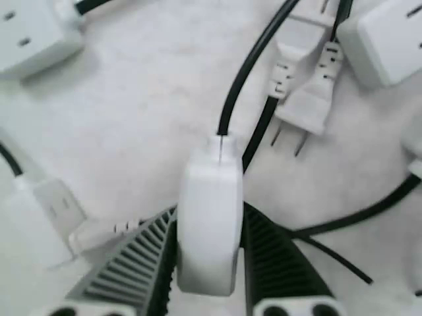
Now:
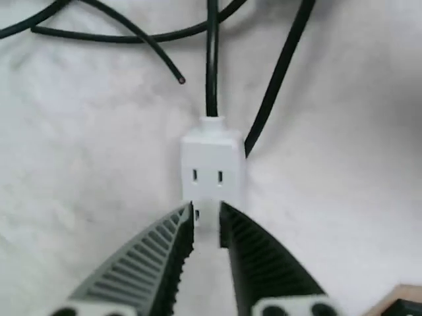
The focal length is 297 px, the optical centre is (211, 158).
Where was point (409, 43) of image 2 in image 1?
out of view
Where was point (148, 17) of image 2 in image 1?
[294, 214]
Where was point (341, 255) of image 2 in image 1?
out of view
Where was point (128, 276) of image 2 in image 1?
on the gripper
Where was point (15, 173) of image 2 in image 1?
out of view
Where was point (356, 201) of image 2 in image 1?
out of view
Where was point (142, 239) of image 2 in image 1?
on the gripper
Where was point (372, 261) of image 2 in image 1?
out of view
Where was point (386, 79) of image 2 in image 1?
out of view
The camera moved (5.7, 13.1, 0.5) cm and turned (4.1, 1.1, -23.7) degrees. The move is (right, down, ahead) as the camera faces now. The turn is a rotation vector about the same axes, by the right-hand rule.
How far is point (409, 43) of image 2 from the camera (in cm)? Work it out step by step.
Same point in image 1: out of view, so can't triangulate
Estimated depth ~ 13.1 cm
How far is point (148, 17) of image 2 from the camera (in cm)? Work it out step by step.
Same point in image 1: (294, 214)
Lens distortion: small
Corrected for the turn = (294, 214) rotated by (-4.1, -1.1, 23.7) degrees = (255, 264)
Parallax in y = 264 - 17 = 247 px
Pixels from centre = 264 - 158 = 106 px
Depth = (focal length * move down - pixels from centre * move ahead) / parallax = (297 * 13.1 - 106 * 0.5) / 247 = (3890.7 - 53) / 247 = 3837.7 / 247 = 15.5 cm
